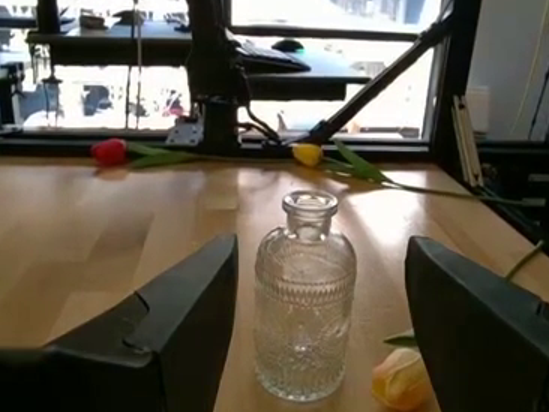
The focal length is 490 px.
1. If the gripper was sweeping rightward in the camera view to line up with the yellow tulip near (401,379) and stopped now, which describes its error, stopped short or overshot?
Stopped short.
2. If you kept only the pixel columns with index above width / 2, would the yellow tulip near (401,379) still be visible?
Yes.
